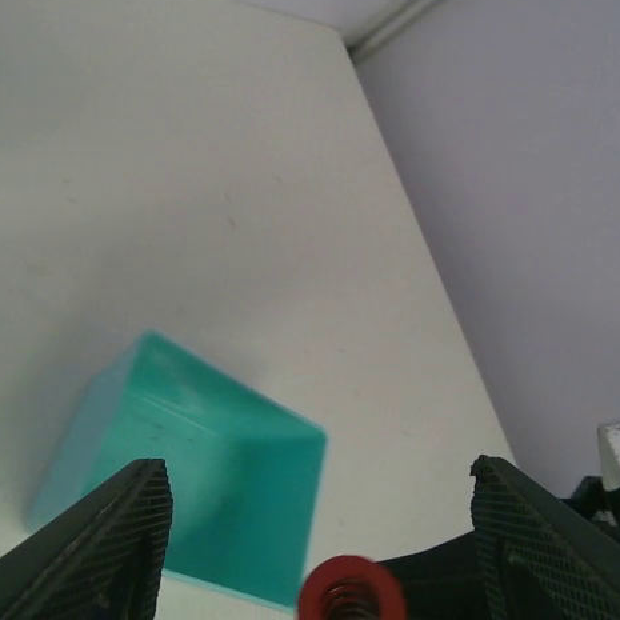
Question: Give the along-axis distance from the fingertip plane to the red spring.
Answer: 0.028 m.

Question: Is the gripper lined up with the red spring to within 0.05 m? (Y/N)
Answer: N.

